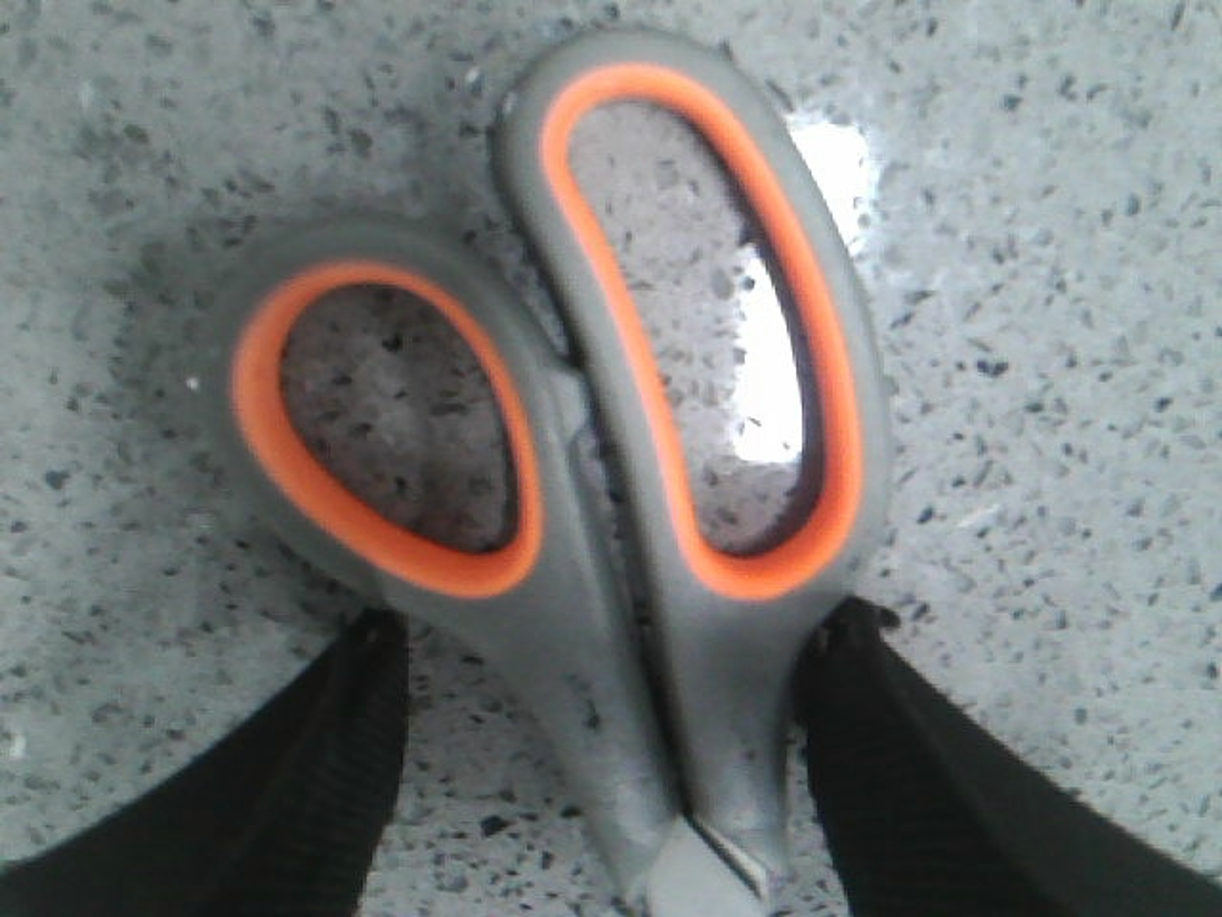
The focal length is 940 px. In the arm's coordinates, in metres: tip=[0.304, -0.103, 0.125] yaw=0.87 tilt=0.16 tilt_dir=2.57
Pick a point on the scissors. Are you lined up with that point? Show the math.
Scissors: at (680, 801)
Going straight down, the gripper lands at: (609, 682)
Error right in the picture ≈ 0.009 m
Error up in the picture ≈ -0.017 m
Picture right, in the arm's axes = (cos(yaw), sin(yaw)) = (cos(0.87), sin(0.87)) = (0.645, 0.764)
Picture up, in the arm's axes = (-sin(yaw), cos(yaw)) = (-0.764, 0.645)
Move = error right · picture right + error up · picture up = 0.009 · (0.645, 0.764) + (-0.017) · (-0.764, 0.645) = (0.019, -0.004) m
New position = tip + move = (0.304, -0.103) + (0.019, -0.004) = (0.323, -0.107) m
Length of the move = √(0.019² + (-0.004)²) = 0.019 m
Lined up (within 0.02 m)? 0.019 < 0.02, so yes
